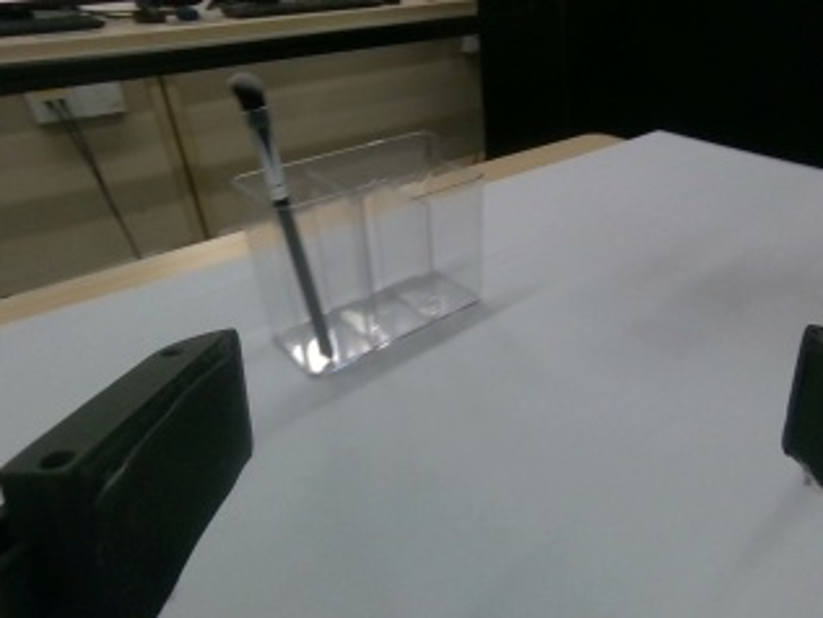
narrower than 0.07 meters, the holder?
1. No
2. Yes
1
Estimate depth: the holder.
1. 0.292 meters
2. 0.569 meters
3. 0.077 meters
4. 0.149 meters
1
